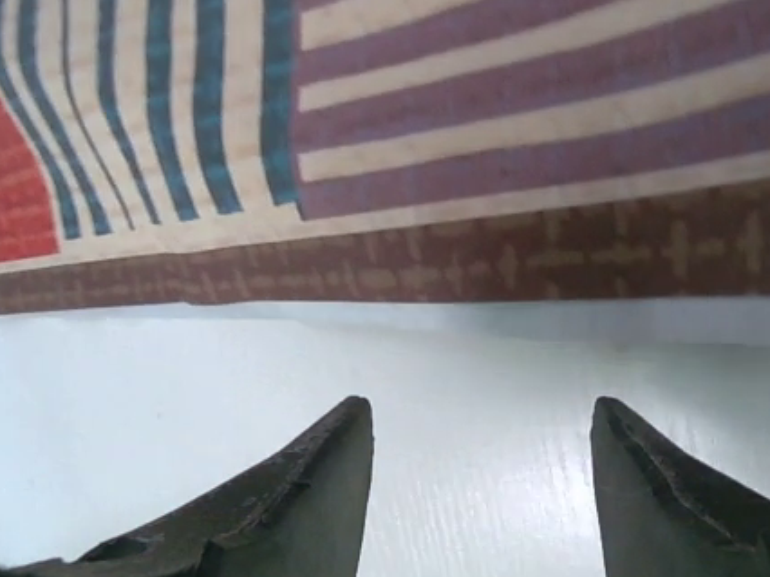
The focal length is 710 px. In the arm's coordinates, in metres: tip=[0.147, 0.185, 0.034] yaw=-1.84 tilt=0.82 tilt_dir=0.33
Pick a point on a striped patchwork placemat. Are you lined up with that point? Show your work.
Striped patchwork placemat: at (196, 98)
Where the gripper would land if lowered vertically: (542, 372)
Gap right in the image: about -0.124 m
Gap up in the image: about 0.069 m
Image right, in the arm's axes = (cos(yaw), sin(yaw)) = (cos(-1.84), sin(-1.84)) = (-0.266, -0.964)
Image up, in the arm's axes = (-sin(yaw), cos(yaw)) = (0.964, -0.266)
Move = gap right * image right + gap up * image up = -0.124 * (-0.266, -0.964) + 0.069 * (0.964, -0.266) = (0.100, 0.101) m
Target = tip + move = (0.147, 0.185) + (0.100, 0.101) = (0.247, 0.286) m
Distance to move = sqrt(0.100^2 + 0.101^2) = 0.142 m
Lined up (within 0.02 m)? 0.142 >= 0.02, so no
